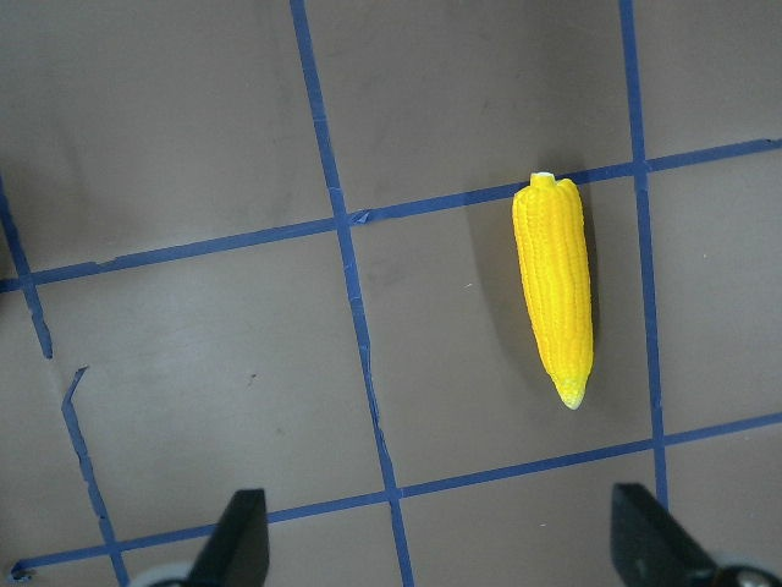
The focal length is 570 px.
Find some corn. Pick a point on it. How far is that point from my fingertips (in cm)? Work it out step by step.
Where the fingertips would meet: pixel (435, 499), depth: about 16.0 cm
Corn: pixel (546, 208), depth: about 40.5 cm
Forward = object depth - fingertip depth = 40.5 - 16.0 = 24.5 cm
Right of the fingertips: about 9.8 cm
Down from the fingertips: about -12.0 cm
Straight-line distance = sqrt(forward^2 + right^2 + down^2) = sqrt(24.5^2 + 9.8^2 + (-12.0)^2) = 29.0 cm
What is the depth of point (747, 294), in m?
0.48
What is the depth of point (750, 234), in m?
0.47
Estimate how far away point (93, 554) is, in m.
0.49
